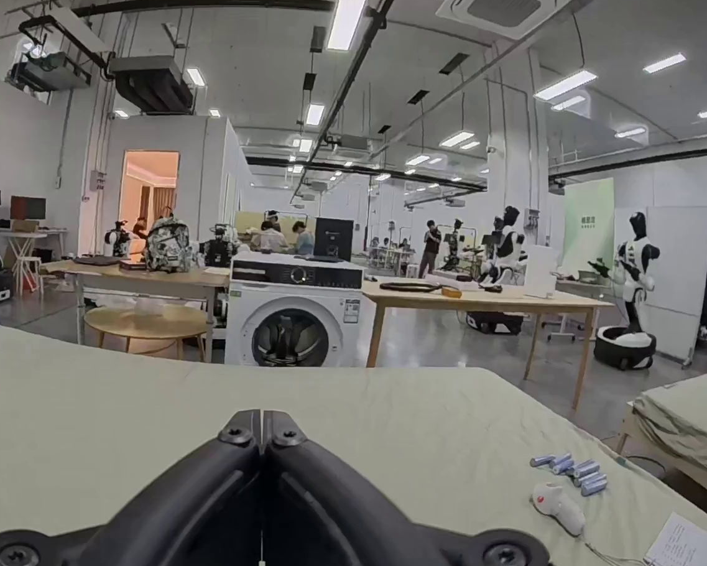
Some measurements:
Give the depth of the point at (489,174) relative to the camera. Answer in feet. Roughly is fine.
About 23 ft
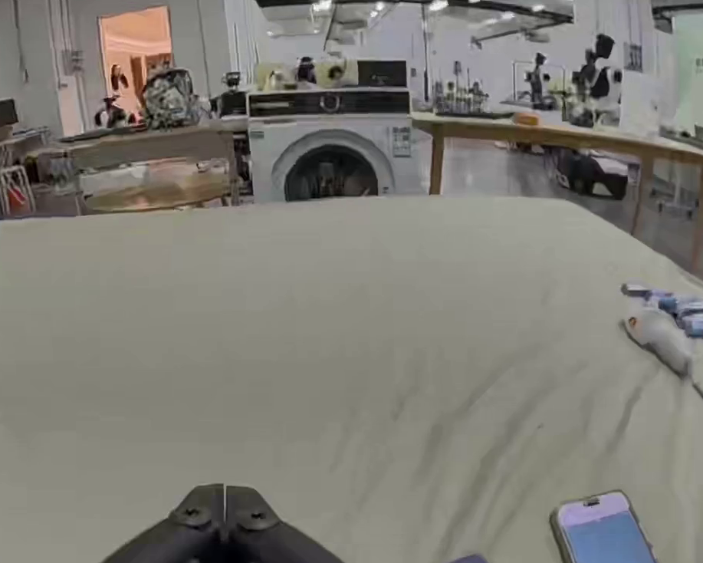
Give the depth of the point at (396,73) relative to the camera. Answer in feet. Roughly is fine.
About 25 ft
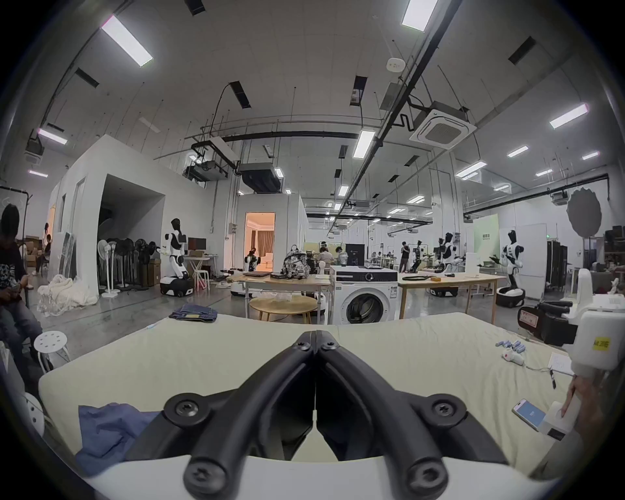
Give the depth of the point at (349,159) relative to the camera. Answer in feet. Roughly is fine.
About 25 ft
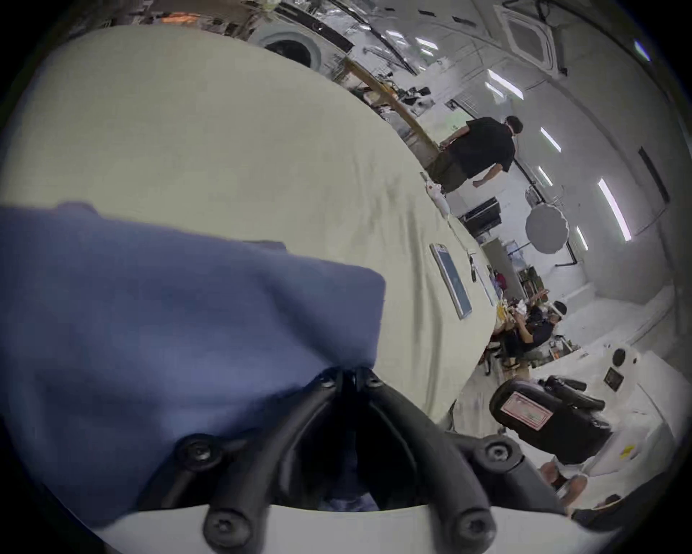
Give the depth of the point at (398,241) relative to the camera. Answer in feet. Roughly is fine.
About 1 ft
